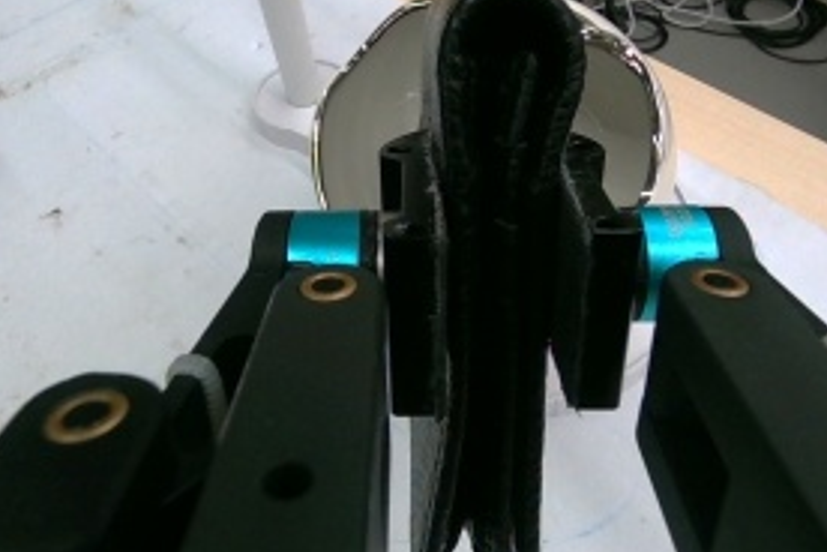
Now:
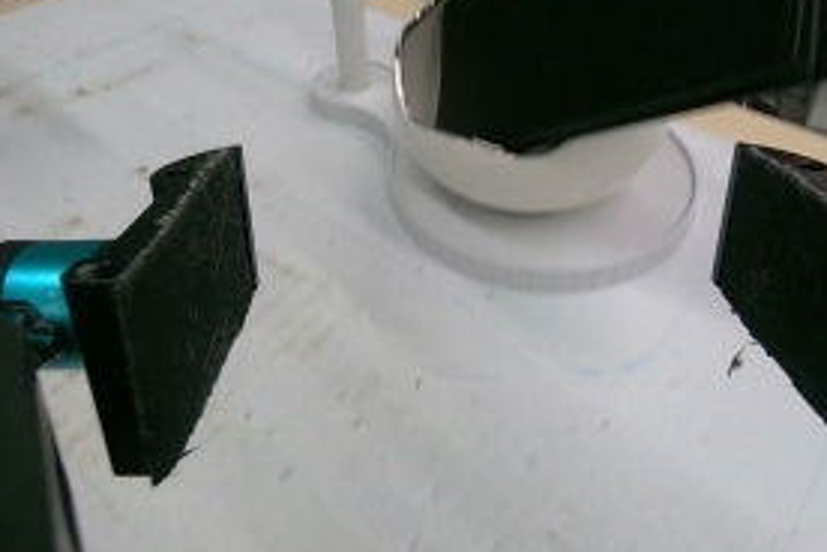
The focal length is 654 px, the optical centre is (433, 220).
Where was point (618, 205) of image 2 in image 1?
hidden
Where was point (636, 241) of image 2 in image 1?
hidden
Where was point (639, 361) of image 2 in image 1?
[595, 527]
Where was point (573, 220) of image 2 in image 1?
hidden
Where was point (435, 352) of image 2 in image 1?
hidden
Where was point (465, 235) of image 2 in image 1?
hidden
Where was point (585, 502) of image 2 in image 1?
out of view
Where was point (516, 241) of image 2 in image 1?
hidden
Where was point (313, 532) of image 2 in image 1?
out of view
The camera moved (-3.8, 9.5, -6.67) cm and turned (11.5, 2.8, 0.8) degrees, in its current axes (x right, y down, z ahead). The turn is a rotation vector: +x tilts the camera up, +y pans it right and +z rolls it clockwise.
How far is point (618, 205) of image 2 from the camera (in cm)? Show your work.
Match in image 1: hidden, so can't triangulate
Estimated depth ≈ 33.2 cm
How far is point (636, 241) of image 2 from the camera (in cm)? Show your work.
Match in image 1: hidden, so can't triangulate
Estimated depth ≈ 31.3 cm
